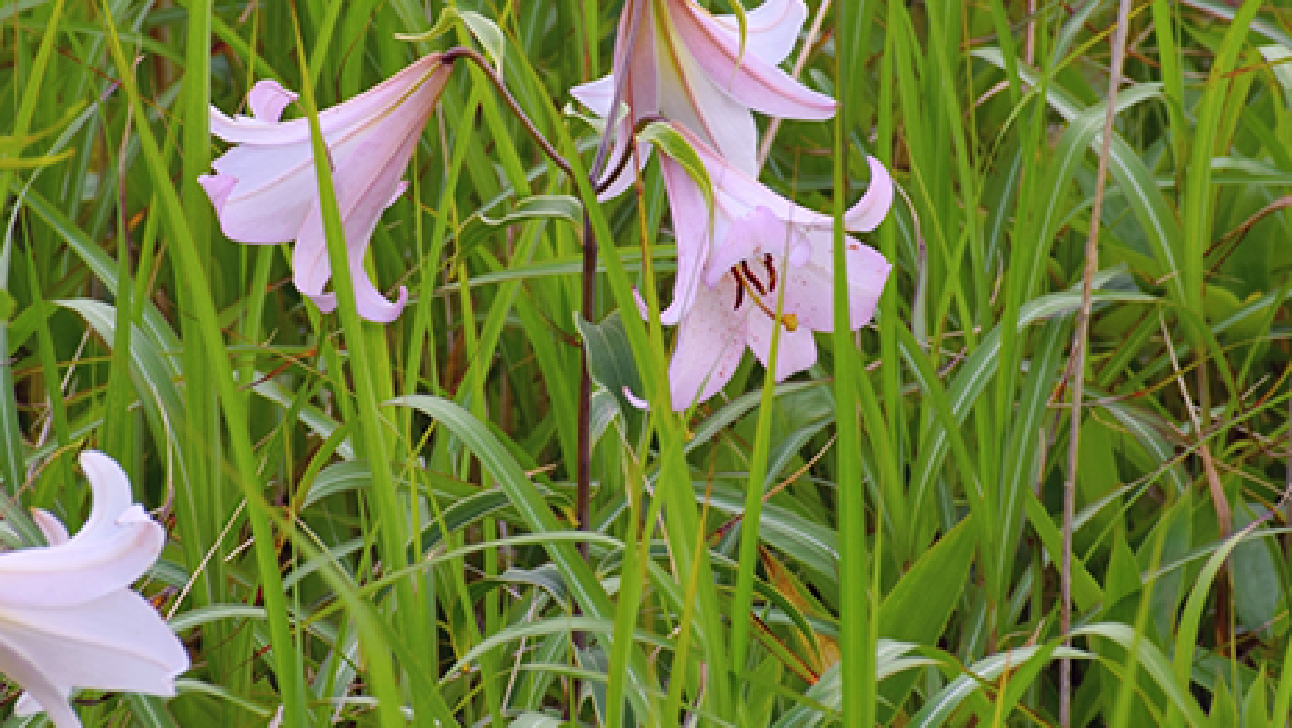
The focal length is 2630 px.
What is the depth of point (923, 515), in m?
1.43
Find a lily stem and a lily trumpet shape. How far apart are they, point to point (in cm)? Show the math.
Lily stem: pixel (587, 287), depth ≈ 122.1 cm
Lily trumpet shape: pixel (759, 273), depth ≈ 121.9 cm
Difference in the image plane ≈ 8.0 cm
Depth difference = 122.1 − 121.9 = 0.2 cm
Straight-line distance = √(difference in the image plane² + depth difference²) = √(8.0² + 0.2²) = 8.0 cm
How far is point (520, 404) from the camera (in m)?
1.62
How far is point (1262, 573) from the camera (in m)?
1.45
